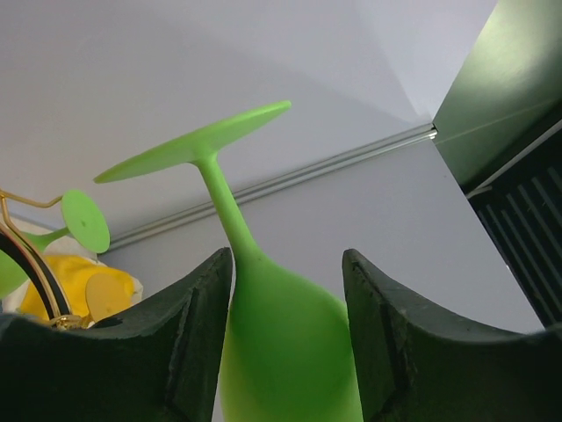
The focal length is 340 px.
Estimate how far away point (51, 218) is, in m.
0.702
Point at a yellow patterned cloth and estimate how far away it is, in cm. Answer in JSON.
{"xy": [73, 270], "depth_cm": 65.6}
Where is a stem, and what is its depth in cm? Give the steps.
Position in the image: (242, 243)
Opposite edges: (204, 158), (248, 257)
Span in pixels = sqrt((248 - 204)^2 + (257 - 158)^2) = 108 px
Physical span: about 4.1 cm
Distance = focal length * physical span / span in pixels = 340 * 4.1 / 108 = 12.9 cm
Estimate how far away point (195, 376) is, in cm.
8.5
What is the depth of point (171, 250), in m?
0.900
